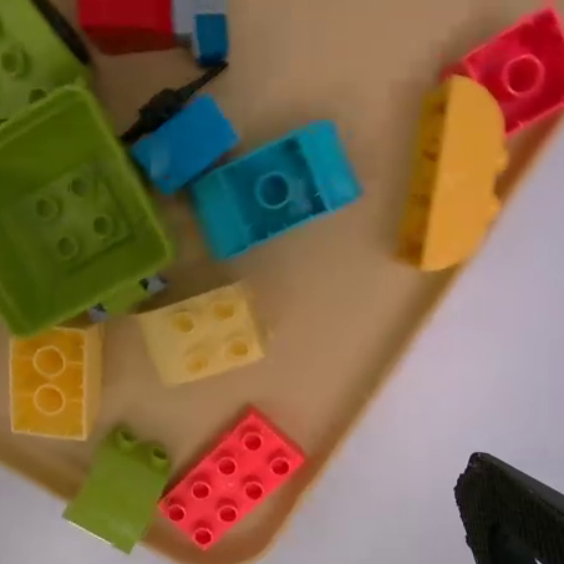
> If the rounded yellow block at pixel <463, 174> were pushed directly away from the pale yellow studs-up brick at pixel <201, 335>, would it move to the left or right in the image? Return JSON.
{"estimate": "right"}
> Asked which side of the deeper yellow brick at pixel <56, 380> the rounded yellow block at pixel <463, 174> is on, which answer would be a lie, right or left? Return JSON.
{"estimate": "left"}
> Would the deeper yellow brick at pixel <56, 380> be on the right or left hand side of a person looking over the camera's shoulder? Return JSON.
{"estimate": "left"}
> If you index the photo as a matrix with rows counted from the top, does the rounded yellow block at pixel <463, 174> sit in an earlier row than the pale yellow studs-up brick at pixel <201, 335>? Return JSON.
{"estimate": "yes"}
